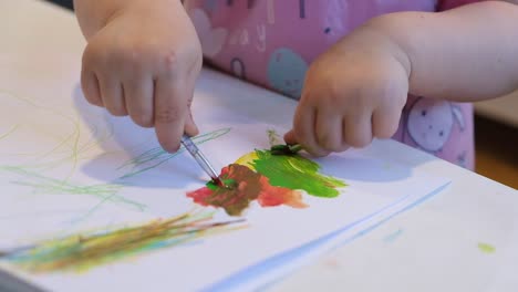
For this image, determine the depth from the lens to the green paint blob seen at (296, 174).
60 cm

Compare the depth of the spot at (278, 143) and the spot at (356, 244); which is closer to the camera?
The spot at (356, 244)

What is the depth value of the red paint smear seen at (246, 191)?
57 cm

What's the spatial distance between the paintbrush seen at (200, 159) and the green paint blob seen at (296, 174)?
6 cm

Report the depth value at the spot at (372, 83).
62 cm

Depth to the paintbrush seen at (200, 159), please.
60 cm

